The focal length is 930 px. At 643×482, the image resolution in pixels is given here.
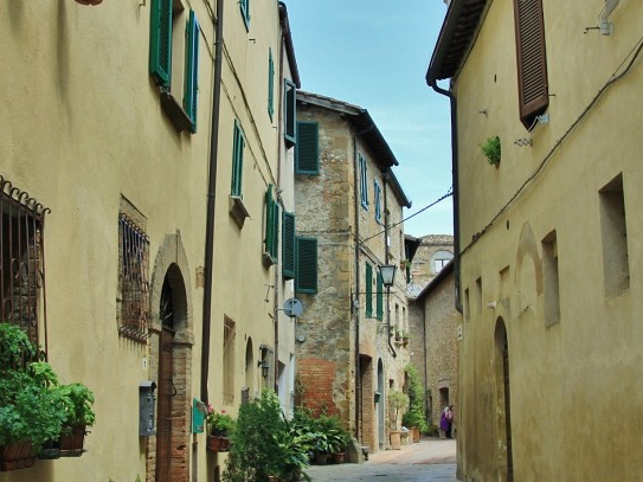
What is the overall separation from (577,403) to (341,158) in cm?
1469

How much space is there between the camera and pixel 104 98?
5.56 m

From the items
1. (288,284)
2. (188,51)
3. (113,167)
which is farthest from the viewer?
(288,284)

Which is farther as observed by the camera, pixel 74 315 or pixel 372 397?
pixel 372 397

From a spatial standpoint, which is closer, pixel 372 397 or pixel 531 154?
pixel 531 154

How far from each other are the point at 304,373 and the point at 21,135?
58.1 ft

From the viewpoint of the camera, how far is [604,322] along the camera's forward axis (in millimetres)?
7559

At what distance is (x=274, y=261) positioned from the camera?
14887 millimetres

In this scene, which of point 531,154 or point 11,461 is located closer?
point 11,461

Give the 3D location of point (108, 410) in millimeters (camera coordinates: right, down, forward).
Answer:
(-1286, 1020, 5593)

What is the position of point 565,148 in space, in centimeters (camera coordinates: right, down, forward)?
(224, -85, 869)

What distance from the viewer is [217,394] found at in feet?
32.6

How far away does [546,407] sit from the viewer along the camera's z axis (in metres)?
9.62

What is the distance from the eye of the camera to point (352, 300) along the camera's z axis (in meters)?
21.9

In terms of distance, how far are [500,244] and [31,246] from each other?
864 centimetres

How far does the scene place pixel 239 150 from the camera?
1128cm

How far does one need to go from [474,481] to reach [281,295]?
5160mm

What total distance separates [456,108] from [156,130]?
31.1ft

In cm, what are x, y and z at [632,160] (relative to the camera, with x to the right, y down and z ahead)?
(221, -57, 673)

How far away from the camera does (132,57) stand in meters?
6.25

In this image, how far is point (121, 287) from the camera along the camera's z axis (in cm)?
591

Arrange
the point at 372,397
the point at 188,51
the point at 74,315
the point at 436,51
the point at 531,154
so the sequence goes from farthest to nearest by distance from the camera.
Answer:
the point at 372,397
the point at 436,51
the point at 531,154
the point at 188,51
the point at 74,315

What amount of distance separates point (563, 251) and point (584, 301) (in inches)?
32.3
